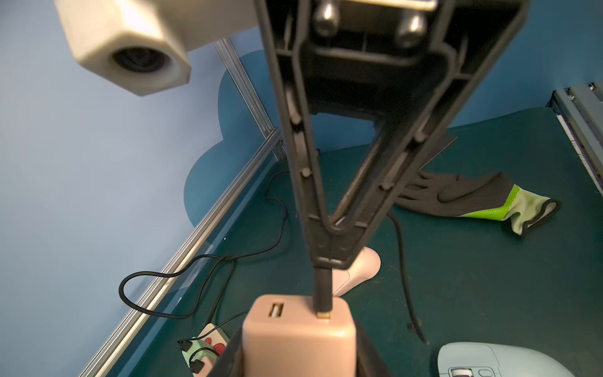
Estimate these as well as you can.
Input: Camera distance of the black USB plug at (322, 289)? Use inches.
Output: 3 inches
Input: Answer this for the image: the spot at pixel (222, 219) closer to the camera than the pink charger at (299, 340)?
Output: no
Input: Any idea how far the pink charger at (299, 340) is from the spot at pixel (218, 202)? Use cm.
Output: 54 centimeters
